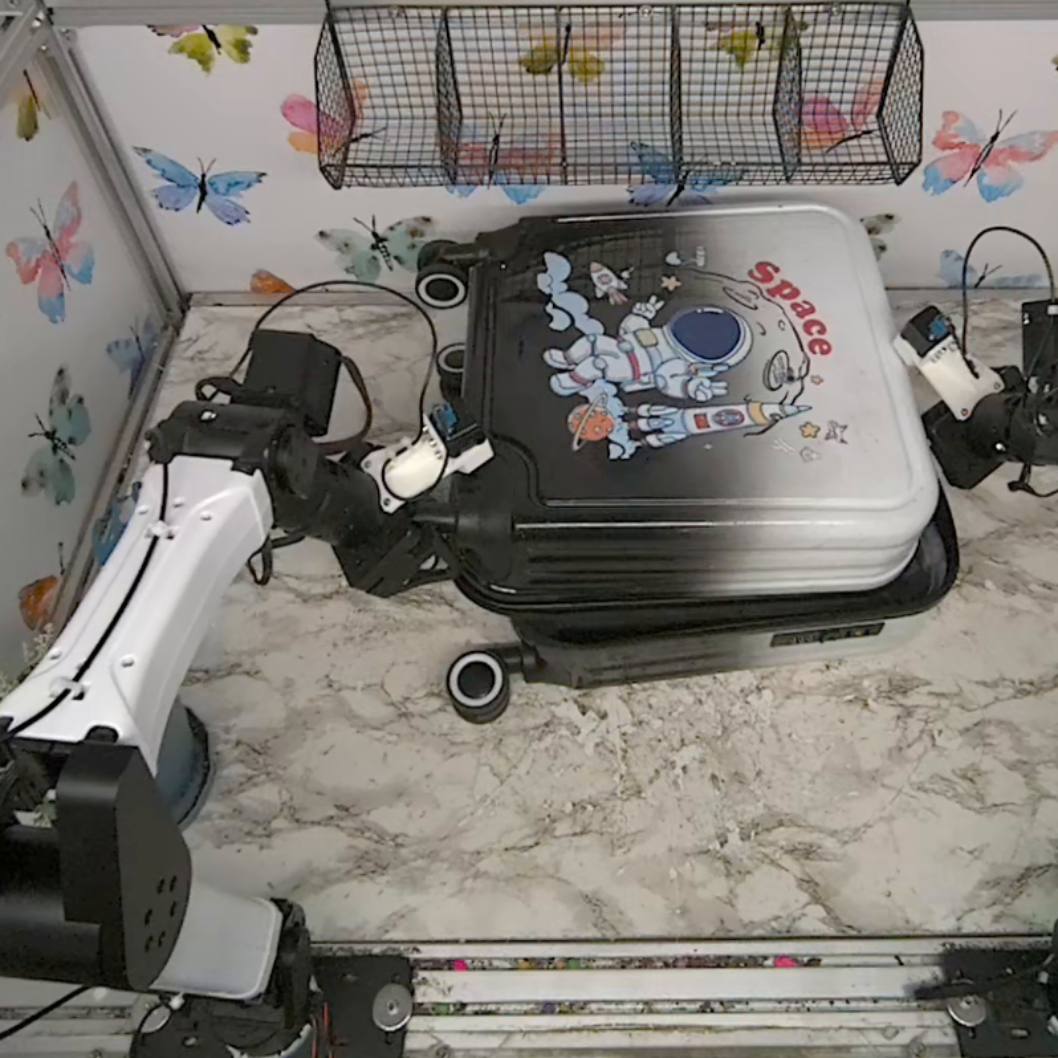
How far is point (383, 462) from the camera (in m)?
0.724
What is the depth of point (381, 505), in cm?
72.3
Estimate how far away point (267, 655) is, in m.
0.939
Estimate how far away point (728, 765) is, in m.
0.877
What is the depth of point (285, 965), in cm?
66.3
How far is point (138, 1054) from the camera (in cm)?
73.2
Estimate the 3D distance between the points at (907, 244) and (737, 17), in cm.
40.9
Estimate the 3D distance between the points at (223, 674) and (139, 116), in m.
0.589
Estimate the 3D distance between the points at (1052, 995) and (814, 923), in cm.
17.3
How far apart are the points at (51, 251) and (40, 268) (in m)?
0.027
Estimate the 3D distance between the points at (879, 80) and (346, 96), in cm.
53.5
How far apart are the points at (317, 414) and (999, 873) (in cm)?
65.9
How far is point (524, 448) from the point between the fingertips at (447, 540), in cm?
10.4
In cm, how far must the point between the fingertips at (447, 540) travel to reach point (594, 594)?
12.8
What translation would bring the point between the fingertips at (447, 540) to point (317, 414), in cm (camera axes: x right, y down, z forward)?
-6.9, -10.6, -13.4
